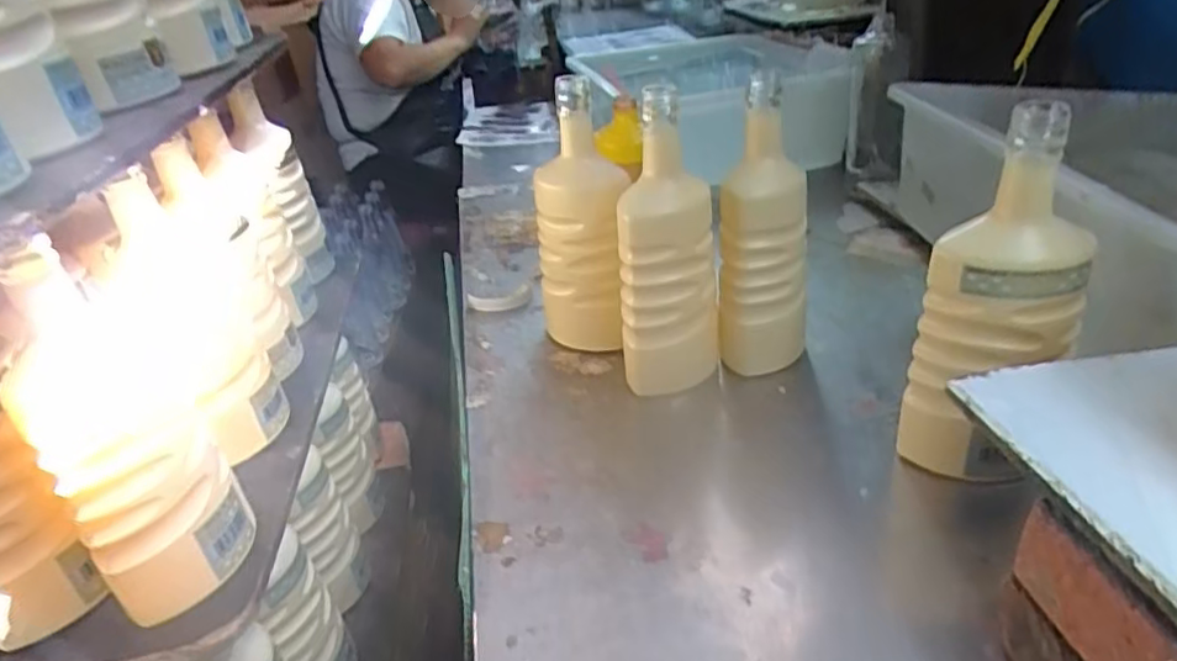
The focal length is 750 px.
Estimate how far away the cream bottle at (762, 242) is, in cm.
64.2
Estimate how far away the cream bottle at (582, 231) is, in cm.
69.1
